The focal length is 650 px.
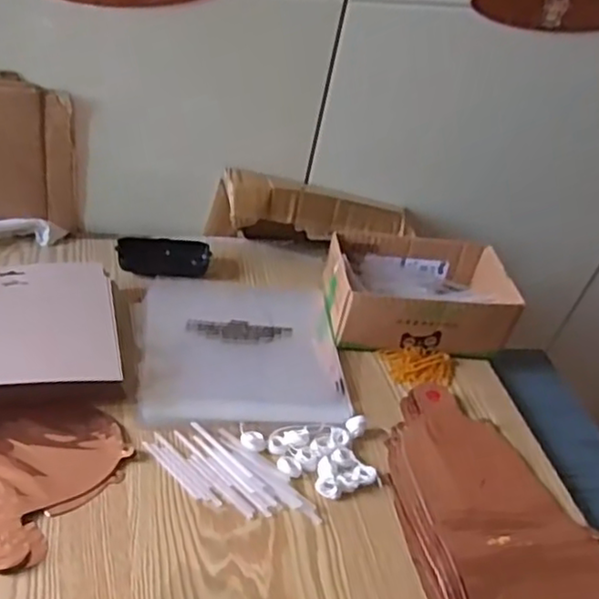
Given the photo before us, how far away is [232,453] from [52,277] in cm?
28.6

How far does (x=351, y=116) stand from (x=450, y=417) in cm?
39.1

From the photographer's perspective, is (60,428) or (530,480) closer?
(60,428)

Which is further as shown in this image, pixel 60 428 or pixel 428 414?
pixel 428 414

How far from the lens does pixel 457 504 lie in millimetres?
580

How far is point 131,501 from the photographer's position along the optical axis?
512mm

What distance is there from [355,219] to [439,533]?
0.44m

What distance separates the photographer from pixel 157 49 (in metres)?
0.76

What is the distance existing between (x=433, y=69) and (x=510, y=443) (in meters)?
0.45

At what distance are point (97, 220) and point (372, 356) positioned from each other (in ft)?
1.28

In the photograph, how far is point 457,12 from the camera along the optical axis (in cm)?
83.3

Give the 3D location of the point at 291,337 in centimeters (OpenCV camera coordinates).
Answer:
(-1.3, 4.8, 72.2)

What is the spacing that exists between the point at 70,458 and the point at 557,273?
78.5cm

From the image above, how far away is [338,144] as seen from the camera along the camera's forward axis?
2.895 ft

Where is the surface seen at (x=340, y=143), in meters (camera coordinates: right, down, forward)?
(0.039, -0.178, 0.882)

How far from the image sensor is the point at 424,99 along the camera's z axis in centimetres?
88.4

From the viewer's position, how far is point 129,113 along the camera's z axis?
79.0 centimetres

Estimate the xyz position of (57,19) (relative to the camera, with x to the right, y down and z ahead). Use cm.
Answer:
(-25.6, -28.0, 71.2)

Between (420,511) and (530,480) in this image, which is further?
(530,480)

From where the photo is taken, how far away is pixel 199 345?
26.97 inches

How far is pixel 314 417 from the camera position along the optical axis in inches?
24.85
